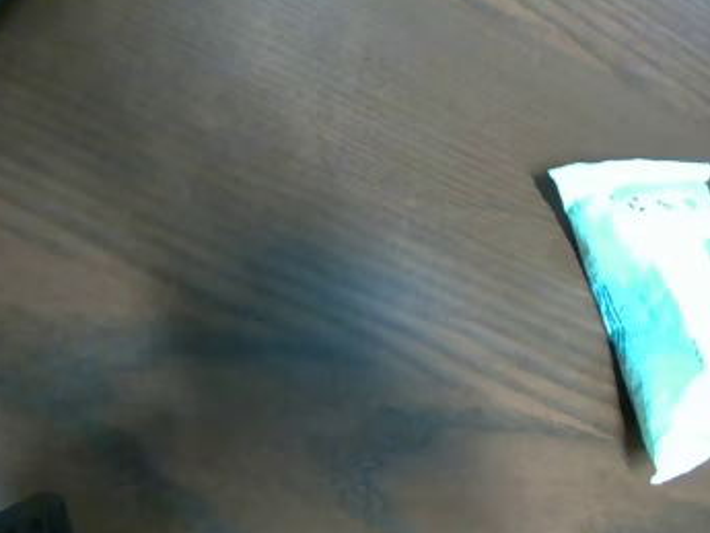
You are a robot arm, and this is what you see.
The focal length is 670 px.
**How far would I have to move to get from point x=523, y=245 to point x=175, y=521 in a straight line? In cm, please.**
roughly 15.8 centimeters

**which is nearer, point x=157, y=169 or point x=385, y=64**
Pretty sure it's point x=157, y=169.

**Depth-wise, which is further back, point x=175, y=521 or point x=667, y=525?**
Point x=667, y=525, by depth.

